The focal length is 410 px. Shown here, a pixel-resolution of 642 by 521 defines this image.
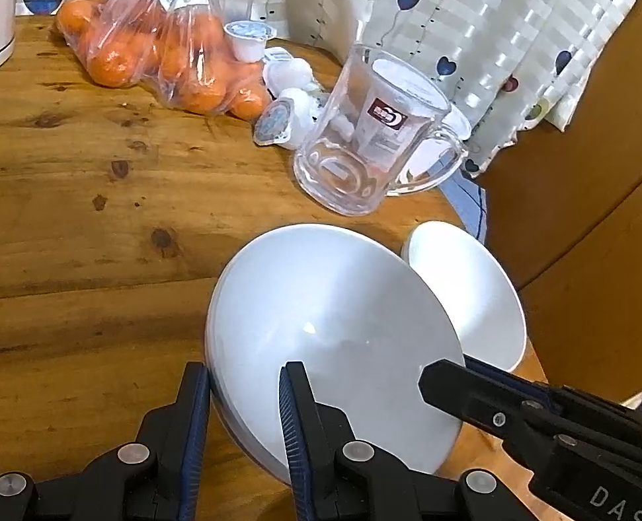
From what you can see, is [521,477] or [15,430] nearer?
[15,430]

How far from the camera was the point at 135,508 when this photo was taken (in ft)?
0.198

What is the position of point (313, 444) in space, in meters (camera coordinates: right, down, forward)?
(0.000, 0.040, 0.082)

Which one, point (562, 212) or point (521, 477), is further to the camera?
point (562, 212)

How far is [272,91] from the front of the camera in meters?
0.356

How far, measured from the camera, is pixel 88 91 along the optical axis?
0.281 metres

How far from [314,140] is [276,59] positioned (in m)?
0.130

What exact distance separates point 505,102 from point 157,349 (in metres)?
0.906

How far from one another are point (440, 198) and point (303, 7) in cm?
34.2

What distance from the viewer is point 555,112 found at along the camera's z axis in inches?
31.93

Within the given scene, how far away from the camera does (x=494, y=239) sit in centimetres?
102.6

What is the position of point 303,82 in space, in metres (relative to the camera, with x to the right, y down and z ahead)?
(-0.011, -0.167, 0.358)

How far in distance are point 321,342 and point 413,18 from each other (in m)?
0.727

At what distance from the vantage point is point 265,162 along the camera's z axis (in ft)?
1.064

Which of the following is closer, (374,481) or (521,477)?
(374,481)

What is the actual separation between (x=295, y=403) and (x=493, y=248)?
1.053m

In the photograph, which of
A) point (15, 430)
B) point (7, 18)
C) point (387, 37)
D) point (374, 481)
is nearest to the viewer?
point (374, 481)

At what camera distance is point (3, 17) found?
222 millimetres

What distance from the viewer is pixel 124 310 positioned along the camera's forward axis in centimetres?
19.5

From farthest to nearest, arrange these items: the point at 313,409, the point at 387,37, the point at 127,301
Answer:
the point at 387,37, the point at 127,301, the point at 313,409

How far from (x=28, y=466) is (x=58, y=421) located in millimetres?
27

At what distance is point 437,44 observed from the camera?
2.440 ft

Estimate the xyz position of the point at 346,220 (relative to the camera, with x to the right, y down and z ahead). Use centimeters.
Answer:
(2.1, -3.2, 32.8)
